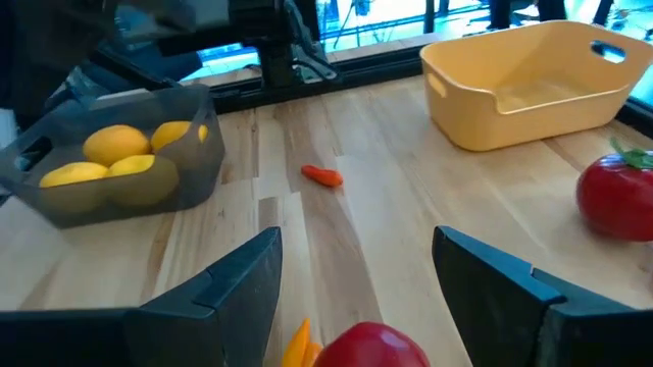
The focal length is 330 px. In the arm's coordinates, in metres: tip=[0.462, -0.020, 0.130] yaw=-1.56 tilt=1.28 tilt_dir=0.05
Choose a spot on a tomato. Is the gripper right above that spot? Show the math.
Tomato: pixel (372, 346)
Spot straight below the gripper: (376, 353)
Error right in the image: about -0.002 m
Error up in the image: about 0.003 m
Image right, in the arm's axes = (cos(yaw), sin(yaw)) = (cos(-1.56), sin(-1.56)) = (0.011, -1.000)
Image up, in the arm's axes = (-sin(yaw), cos(yaw)) = (1.000, 0.011)
Move = error right * image right + error up * image up = -0.002 * (0.011, -1.000) + 0.003 * (1.000, 0.011) = (0.003, 0.002) m
Target = tip + move = (0.462, -0.020) + (0.003, 0.002) = (0.465, -0.018) m
Distance to move = sqrt(0.003^2 + 0.002^2) = 0.004 m
Lined up (within 0.02 m)? 0.004 < 0.02, so yes
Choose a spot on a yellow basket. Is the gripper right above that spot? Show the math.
Yellow basket: pixel (522, 86)
Spot straight below the gripper: (376, 353)
Error right in the image: about 0.230 m
Error up in the image: about 0.352 m
Image right, in the arm's axes = (cos(yaw), sin(yaw)) = (cos(-1.56), sin(-1.56)) = (0.011, -1.000)
Image up, in the arm's axes = (-sin(yaw), cos(yaw)) = (1.000, 0.011)
Move = error right * image right + error up * image up = 0.230 * (0.011, -1.000) + 0.352 * (1.000, 0.011) = (0.355, -0.226) m
Target = tip + move = (0.462, -0.020) + (0.355, -0.226) = (0.817, -0.246) m
Distance to move = sqrt(0.355^2 + (-0.226)^2) = 0.421 m
Lined up (within 0.02 m)? 0.421 >= 0.02, so no
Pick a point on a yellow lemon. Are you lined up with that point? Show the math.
Yellow lemon: pixel (116, 142)
Spot straight below the gripper: (376, 353)
Error right in the image: about -0.261 m
Error up in the image: about 0.241 m
Image right, in the arm's axes = (cos(yaw), sin(yaw)) = (cos(-1.56), sin(-1.56)) = (0.011, -1.000)
Image up, in the arm's axes = (-sin(yaw), cos(yaw)) = (1.000, 0.011)
Move = error right * image right + error up * image up = -0.261 * (0.011, -1.000) + 0.241 * (1.000, 0.011) = (0.238, 0.264) m
Target = tip + move = (0.462, -0.020) + (0.238, 0.264) = (0.700, 0.244) m
Distance to move = sqrt(0.238^2 + 0.264^2) = 0.355 m
Lined up (within 0.02 m)? 0.355 >= 0.02, so no
